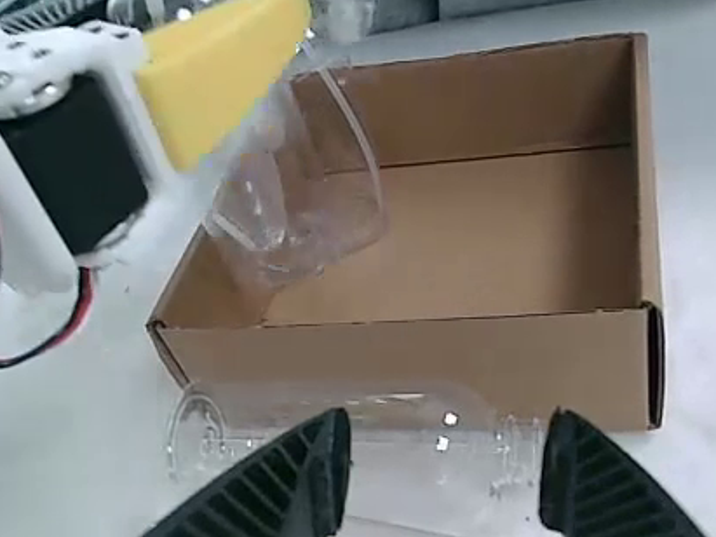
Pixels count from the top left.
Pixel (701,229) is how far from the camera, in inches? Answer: 12.3 in
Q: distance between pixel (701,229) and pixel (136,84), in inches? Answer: 9.2 in
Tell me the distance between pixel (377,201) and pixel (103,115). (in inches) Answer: 8.9 in
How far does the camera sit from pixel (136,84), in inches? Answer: 6.9 in
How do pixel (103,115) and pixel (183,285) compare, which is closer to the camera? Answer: pixel (103,115)
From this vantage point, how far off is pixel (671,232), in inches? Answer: 12.5 in
